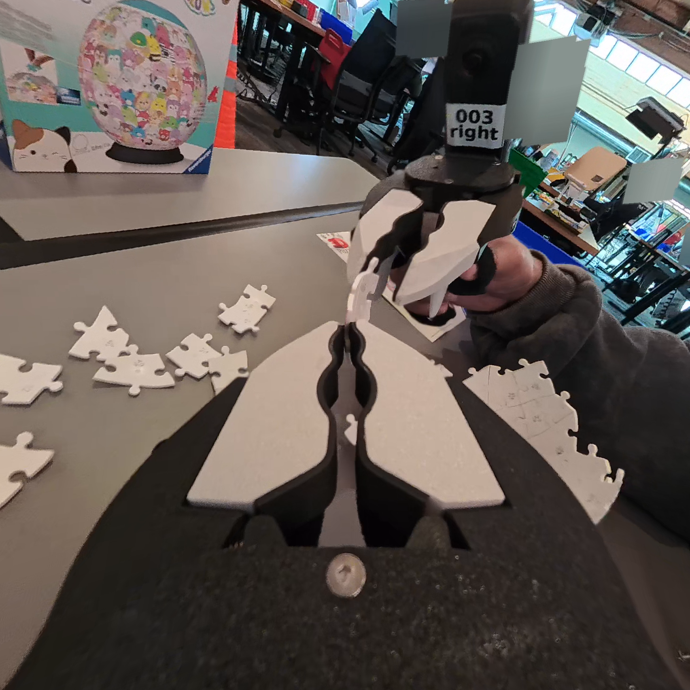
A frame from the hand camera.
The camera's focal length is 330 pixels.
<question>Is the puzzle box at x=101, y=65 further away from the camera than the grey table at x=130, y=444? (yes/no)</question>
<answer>yes</answer>
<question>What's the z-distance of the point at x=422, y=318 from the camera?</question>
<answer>14.4 inches</answer>
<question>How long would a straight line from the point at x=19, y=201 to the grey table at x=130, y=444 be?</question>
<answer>8.9 inches</answer>
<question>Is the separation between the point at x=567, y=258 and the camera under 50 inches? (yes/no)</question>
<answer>yes</answer>
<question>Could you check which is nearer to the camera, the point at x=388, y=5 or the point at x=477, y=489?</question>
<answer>the point at x=477, y=489</answer>
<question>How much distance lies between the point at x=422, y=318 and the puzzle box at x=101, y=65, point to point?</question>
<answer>14.1 inches</answer>
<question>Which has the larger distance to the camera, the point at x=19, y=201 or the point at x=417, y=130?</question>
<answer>the point at x=417, y=130</answer>
